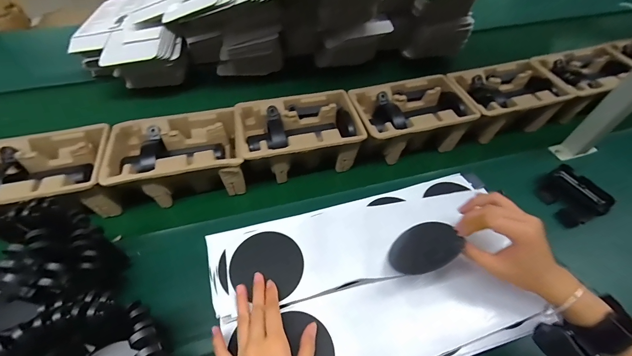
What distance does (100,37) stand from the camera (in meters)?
0.763

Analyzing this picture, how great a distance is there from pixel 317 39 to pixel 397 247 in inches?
25.25

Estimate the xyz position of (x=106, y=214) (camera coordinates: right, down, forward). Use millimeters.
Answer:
(-375, 65, 536)

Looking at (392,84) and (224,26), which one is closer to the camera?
(392,84)

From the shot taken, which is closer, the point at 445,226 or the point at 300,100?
the point at 445,226

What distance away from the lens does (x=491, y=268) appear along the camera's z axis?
351mm

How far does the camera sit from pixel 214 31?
751mm

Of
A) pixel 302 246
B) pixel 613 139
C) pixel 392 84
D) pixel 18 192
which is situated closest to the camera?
pixel 302 246

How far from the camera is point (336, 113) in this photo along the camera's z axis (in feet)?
1.948

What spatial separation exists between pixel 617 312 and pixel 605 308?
0.57 inches

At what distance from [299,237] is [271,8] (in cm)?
61.7

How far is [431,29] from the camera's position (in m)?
0.805

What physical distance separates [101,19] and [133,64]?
241 mm

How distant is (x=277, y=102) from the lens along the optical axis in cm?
58.4

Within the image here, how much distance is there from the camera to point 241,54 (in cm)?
76.0

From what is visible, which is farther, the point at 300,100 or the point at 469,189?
the point at 300,100

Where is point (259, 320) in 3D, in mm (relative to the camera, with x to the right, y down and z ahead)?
(-62, 158, 330)

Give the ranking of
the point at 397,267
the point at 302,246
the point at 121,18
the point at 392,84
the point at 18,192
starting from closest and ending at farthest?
1. the point at 397,267
2. the point at 302,246
3. the point at 18,192
4. the point at 392,84
5. the point at 121,18

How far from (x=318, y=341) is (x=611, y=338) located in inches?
12.45

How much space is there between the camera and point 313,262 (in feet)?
1.294

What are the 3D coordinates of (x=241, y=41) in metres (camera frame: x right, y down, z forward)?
(-0.187, -0.341, 0.750)

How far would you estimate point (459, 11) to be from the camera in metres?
0.749

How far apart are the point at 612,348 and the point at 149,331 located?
1.570 ft
